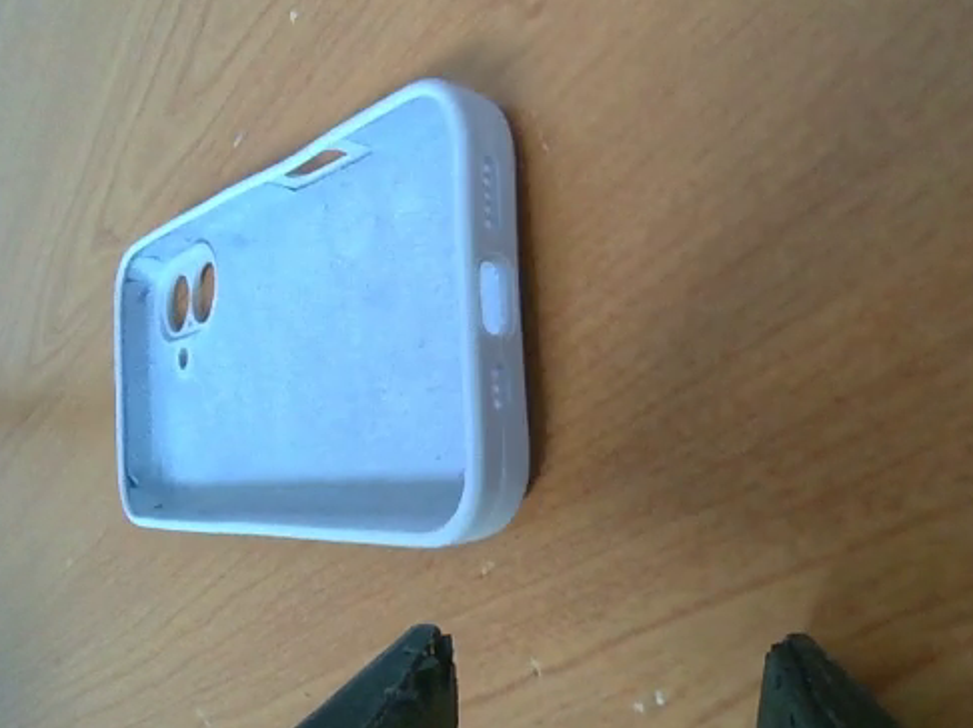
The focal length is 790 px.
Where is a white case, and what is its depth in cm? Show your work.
Position in the image: (343, 405)
Endpoints: (308, 146), (327, 538)
Size in the image = sqrt((327 - 308)^2 + (538 - 146)^2) = 392 px
Actual size: about 7.6 cm
Distance from the camera = focal length * actual size / size in the image = 790 * 7.6 / 392 = 15.3 cm
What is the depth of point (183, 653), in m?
0.224
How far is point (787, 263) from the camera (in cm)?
9.8
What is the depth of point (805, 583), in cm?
9.7
